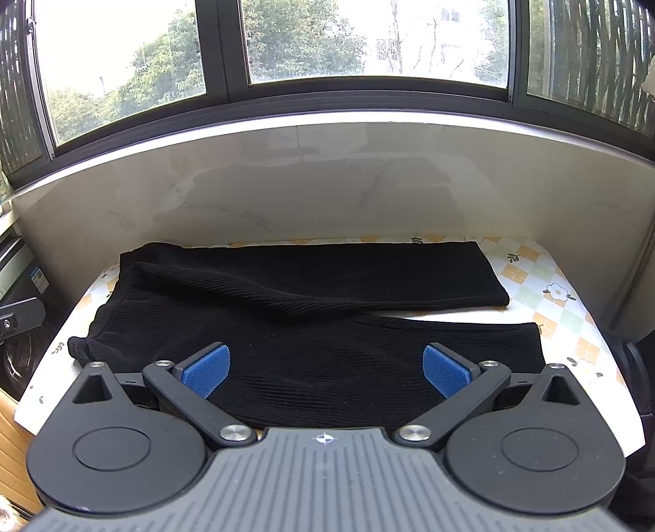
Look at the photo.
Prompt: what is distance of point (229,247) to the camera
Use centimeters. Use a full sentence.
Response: Point (229,247) lies at roughly 69.3 cm from the camera.

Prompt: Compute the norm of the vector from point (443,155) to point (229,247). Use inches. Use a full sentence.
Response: The segment joining point (443,155) and point (229,247) has a length of 20.2 in.

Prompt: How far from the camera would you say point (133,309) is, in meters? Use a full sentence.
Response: The distance between the lens and point (133,309) is 0.505 m.

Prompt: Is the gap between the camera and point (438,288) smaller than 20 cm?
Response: no

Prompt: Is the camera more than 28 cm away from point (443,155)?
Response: yes

